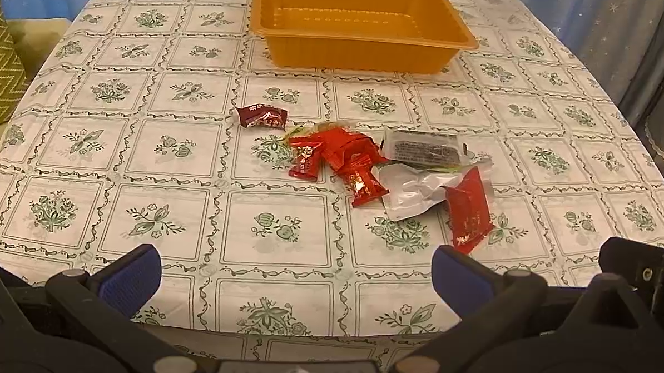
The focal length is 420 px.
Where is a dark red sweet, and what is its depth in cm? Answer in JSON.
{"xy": [260, 115], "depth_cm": 41.4}
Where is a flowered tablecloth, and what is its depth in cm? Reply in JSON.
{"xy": [174, 152], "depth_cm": 38.9}
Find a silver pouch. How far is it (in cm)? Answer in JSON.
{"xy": [419, 192], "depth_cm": 34.7}
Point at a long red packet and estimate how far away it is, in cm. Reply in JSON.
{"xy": [469, 210], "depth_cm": 31.9}
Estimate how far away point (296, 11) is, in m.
0.607
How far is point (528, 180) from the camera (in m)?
0.387
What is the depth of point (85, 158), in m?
0.373
